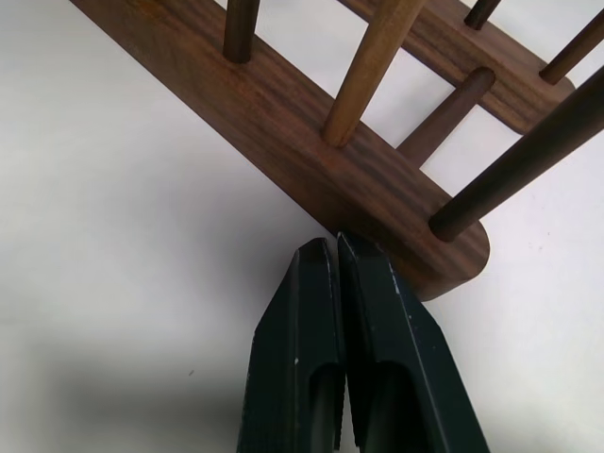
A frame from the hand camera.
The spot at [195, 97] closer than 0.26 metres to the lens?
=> yes
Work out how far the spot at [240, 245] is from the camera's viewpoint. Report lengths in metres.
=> Close to 0.10 metres.
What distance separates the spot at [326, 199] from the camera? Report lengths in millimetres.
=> About 102 millimetres.
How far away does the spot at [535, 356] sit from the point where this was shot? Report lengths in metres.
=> It's 0.11 metres away.
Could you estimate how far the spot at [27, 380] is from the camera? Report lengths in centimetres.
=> It's 8 centimetres away.
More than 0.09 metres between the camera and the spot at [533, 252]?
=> yes
